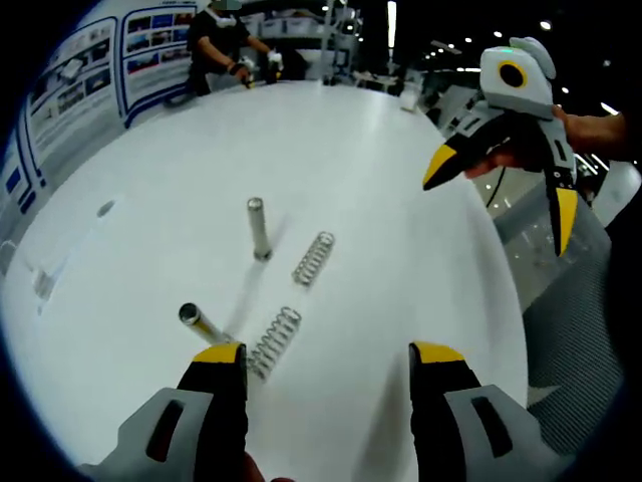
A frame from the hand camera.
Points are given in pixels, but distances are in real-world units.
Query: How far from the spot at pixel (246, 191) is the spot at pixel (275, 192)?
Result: That's roughly 3.6 centimetres.
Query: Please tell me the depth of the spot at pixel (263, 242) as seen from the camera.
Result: The camera is 16.5 centimetres from the spot at pixel (263, 242).
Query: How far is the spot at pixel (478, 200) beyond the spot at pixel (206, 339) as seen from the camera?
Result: Roughly 20.9 centimetres.
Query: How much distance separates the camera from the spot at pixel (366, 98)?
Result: Looks like 84.8 centimetres.
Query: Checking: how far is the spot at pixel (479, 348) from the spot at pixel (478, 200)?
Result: ~28.4 centimetres
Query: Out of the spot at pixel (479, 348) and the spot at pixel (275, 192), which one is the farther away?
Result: The spot at pixel (275, 192), it's more distant.
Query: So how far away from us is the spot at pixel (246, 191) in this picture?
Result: Approximately 24.0 centimetres.
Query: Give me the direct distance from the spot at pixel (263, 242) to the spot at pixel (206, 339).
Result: My estimate is 8.9 centimetres.
